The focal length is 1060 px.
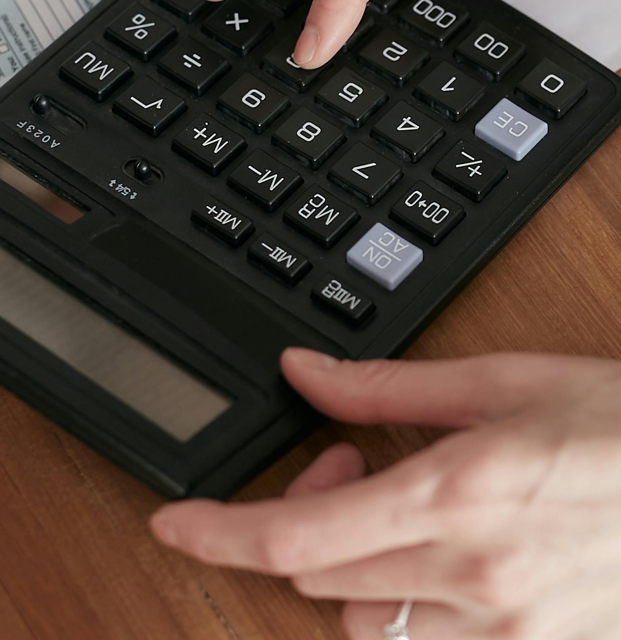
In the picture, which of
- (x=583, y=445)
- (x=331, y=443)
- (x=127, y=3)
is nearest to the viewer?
(x=583, y=445)

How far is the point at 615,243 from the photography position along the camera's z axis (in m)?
0.52

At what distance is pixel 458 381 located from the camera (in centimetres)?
41

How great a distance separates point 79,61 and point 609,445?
0.31m

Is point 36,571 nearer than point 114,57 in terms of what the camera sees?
Yes

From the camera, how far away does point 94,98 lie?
0.51m

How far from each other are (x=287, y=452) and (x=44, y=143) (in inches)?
7.5

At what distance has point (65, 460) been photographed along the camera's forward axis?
0.46 meters

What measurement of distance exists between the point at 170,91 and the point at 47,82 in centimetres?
6

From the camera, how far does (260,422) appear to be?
1.41ft

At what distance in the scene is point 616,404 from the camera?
404 mm

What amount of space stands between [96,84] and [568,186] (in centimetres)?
24

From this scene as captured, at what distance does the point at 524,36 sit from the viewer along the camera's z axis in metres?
0.54

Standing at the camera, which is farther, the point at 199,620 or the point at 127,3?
the point at 127,3

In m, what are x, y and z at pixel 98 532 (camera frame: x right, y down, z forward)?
(-0.09, 0.09, 0.44)

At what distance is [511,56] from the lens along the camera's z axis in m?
0.53

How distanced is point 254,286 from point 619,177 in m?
0.20

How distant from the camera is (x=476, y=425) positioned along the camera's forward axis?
41 centimetres

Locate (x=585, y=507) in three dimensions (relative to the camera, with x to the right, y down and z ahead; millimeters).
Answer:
(100, 68, 387)

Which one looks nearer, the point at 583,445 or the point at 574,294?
the point at 583,445

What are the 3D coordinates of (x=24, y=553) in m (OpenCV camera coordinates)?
(-0.12, 0.09, 0.43)

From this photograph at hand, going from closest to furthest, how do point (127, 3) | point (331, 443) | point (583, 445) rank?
point (583, 445) → point (331, 443) → point (127, 3)

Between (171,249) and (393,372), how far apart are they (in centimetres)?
12
